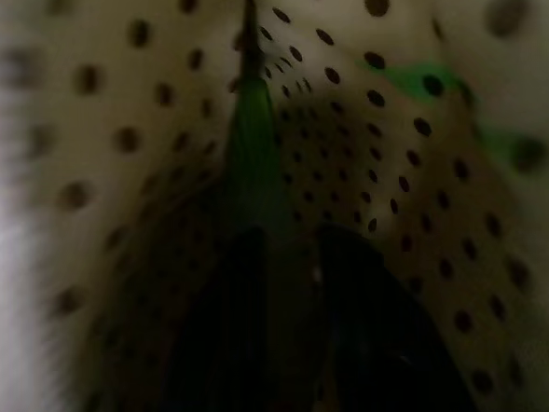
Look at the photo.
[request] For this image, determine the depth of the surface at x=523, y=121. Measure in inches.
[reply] 2.2 in.
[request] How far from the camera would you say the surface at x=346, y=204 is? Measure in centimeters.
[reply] 11.3 cm.
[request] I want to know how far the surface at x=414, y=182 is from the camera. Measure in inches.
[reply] Its depth is about 3.3 in.
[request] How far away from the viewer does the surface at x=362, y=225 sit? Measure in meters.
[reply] Close to 0.110 m.
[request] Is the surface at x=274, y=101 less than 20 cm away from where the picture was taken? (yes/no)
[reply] Yes
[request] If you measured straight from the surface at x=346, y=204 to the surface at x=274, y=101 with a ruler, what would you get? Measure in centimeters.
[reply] I get 4.0 cm.
